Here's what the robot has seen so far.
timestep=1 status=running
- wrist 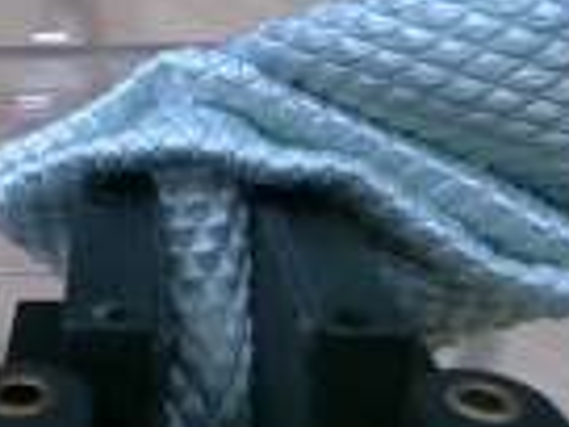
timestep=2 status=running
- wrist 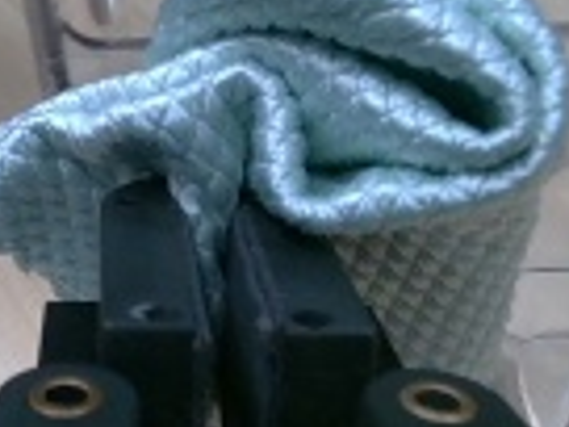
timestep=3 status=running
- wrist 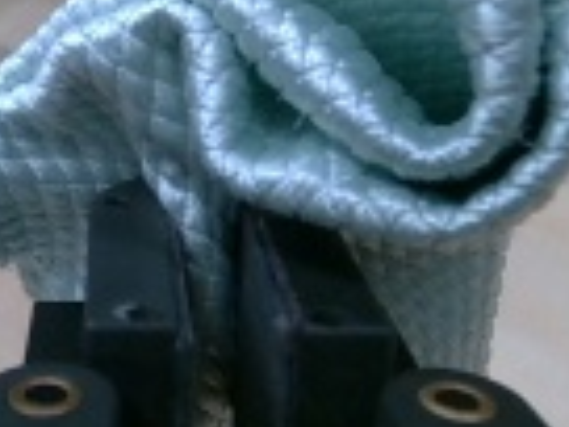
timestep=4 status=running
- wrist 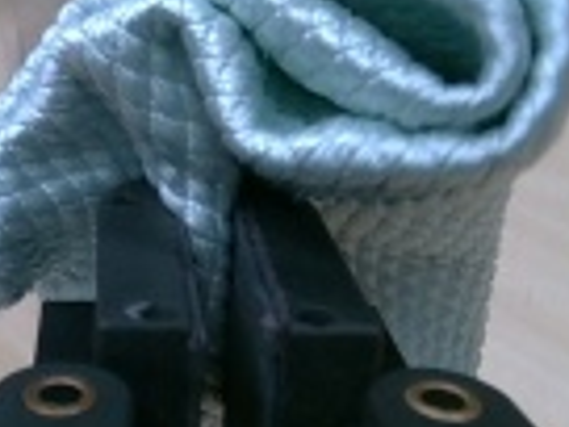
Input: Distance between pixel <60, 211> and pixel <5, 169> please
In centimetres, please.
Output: 0.8 cm
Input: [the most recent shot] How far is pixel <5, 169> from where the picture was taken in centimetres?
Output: 9.3 cm
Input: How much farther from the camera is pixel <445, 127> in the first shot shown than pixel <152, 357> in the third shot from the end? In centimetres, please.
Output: 2.8 cm
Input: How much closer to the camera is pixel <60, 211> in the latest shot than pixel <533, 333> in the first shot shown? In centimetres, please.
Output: 13.2 cm
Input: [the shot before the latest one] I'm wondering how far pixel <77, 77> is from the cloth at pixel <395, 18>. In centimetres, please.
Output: 3.1 cm
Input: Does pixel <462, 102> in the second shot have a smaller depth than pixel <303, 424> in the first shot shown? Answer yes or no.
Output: No
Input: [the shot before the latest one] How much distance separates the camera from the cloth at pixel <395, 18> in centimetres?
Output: 8.4 cm
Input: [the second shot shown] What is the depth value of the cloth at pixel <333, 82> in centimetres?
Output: 9.3 cm
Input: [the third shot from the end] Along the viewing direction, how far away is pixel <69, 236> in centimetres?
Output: 10.5 cm
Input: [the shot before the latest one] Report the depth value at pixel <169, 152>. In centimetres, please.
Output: 9.2 cm
